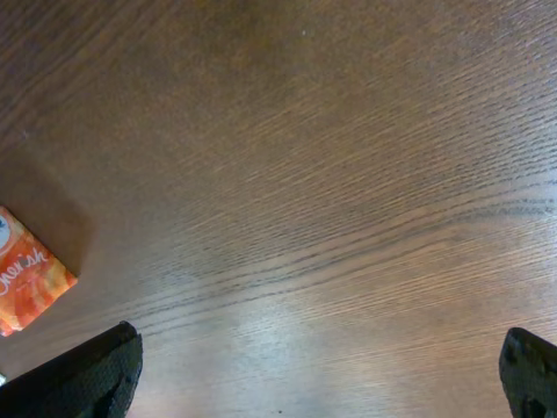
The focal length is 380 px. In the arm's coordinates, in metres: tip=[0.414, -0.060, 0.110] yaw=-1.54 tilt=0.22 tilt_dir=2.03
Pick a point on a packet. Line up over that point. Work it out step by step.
Packet: at (12, 279)
Where the gripper would land: (365, 166)
Offset right in the picture ≈ -0.231 m
Offset up in the picture ≈ -0.091 m
Picture right, in the arm's axes = (cos(yaw), sin(yaw)) = (cos(-1.54), sin(-1.54)) = (0.031, -1.000)
Picture up, in the arm's axes = (-sin(yaw), cos(yaw)) = (1.000, 0.031)
Move = offset right × picture right + offset up × picture up = -0.231 × (0.031, -1.000) + (-0.091) × (1.000, 0.031) = (-0.098, 0.228) m
Goal = tip + move = (0.414, -0.060) + (-0.098, 0.228) = (0.316, 0.168) m
Distance to move = √((-0.098)² + 0.228²) = 0.248 m
Lined up before the move (within 0.02 m)? 0.248 ≥ 0.02, so no
